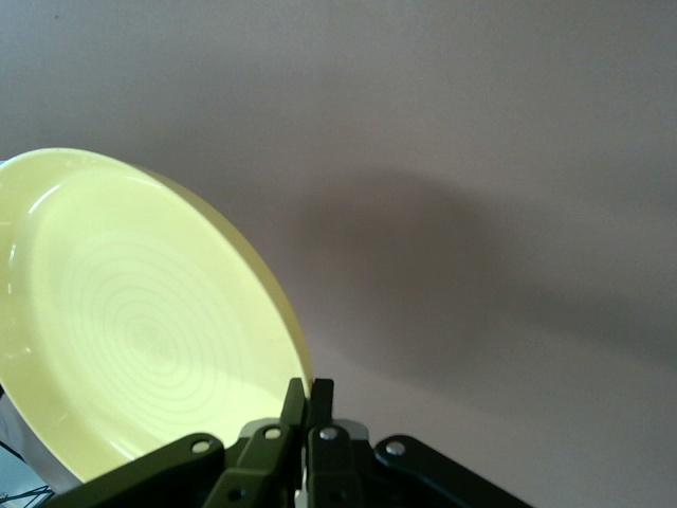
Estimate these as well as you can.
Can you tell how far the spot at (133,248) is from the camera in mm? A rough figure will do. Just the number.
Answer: 172
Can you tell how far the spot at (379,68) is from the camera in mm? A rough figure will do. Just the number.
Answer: 292
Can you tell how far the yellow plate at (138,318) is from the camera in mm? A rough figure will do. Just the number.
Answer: 189
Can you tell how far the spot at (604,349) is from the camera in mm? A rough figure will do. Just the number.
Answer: 311
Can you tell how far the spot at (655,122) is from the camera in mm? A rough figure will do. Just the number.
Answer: 245
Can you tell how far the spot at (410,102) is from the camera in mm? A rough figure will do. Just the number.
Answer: 293
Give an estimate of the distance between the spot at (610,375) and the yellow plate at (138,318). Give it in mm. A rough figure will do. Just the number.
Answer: 337
